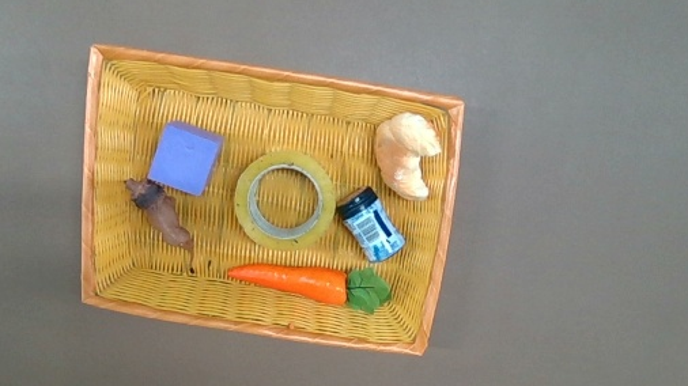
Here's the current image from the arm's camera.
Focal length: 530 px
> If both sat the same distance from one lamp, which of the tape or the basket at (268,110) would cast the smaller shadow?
the tape
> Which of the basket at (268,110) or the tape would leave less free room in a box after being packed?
the basket
